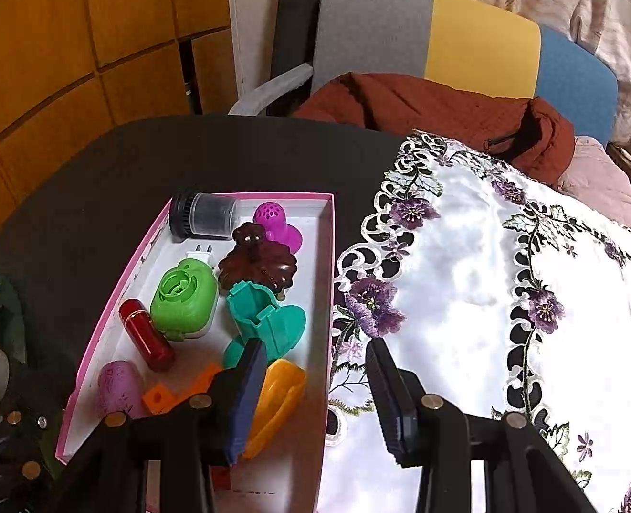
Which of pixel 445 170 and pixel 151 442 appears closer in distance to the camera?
pixel 151 442

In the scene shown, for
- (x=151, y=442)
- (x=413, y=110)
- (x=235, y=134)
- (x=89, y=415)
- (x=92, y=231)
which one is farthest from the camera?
(x=413, y=110)

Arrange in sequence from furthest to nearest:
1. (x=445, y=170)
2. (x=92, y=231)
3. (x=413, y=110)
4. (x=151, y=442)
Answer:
(x=413, y=110), (x=445, y=170), (x=92, y=231), (x=151, y=442)

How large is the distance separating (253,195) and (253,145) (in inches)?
6.99

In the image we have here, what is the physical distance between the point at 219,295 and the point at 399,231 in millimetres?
192

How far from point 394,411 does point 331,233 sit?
202 millimetres

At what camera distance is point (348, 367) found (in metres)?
0.206

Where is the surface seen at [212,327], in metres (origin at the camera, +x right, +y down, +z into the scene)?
(-0.086, 0.058, 0.228)

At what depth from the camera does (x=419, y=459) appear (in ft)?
0.206

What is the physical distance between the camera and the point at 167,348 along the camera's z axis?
0.194m

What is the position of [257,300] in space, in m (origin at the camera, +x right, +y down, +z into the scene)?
(-0.039, 0.029, 0.191)

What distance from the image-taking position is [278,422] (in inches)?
6.18

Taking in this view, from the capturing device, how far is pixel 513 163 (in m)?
0.566

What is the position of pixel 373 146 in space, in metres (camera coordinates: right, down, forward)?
(0.091, -0.174, 0.433)

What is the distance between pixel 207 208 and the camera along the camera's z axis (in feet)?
0.902

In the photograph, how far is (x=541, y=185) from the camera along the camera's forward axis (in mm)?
402

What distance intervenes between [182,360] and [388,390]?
0.606ft

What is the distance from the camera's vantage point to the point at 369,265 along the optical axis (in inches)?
10.77

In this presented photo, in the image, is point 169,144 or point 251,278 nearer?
point 251,278

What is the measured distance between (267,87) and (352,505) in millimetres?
868

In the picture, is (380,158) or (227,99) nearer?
(380,158)

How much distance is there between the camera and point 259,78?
1.253 metres

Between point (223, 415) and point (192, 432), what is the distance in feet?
0.037
